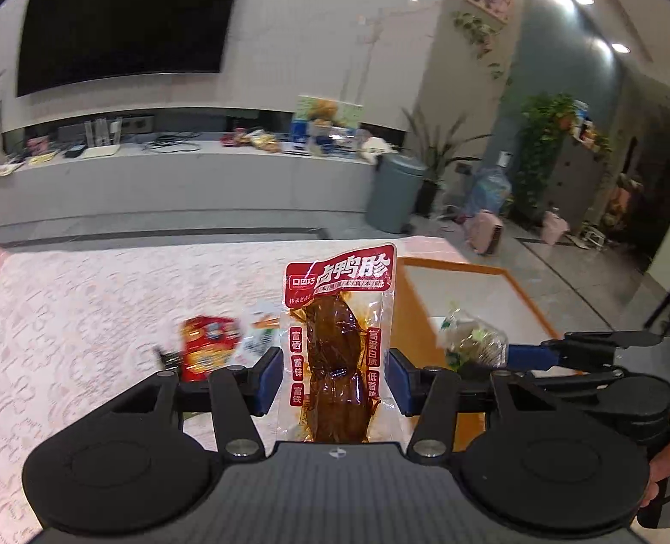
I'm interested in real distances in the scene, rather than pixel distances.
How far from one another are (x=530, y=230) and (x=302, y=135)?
202.3 centimetres

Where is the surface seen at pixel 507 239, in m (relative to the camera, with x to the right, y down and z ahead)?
(1.242, -0.243, 2.049)

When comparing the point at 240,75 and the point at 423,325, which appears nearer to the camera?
the point at 423,325

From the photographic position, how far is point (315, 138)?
157.2 centimetres

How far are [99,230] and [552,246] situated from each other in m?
3.099

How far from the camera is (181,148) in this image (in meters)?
1.314

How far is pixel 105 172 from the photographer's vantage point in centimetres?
115.8

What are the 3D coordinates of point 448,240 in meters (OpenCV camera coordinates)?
(0.663, -0.187, 1.773)

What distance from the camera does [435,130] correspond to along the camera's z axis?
1.854m

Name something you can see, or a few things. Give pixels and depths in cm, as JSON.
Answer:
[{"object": "duck gizzard packet", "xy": [338, 336], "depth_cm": 13.6}]

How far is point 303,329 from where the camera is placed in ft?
0.453

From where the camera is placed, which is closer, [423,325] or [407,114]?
[423,325]

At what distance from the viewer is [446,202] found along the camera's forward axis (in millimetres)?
2247

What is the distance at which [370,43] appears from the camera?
4.706ft

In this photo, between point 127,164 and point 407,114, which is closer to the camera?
point 127,164

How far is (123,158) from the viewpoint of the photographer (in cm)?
116.0

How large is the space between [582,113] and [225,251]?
3.188 metres

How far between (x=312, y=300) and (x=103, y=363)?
0.335m
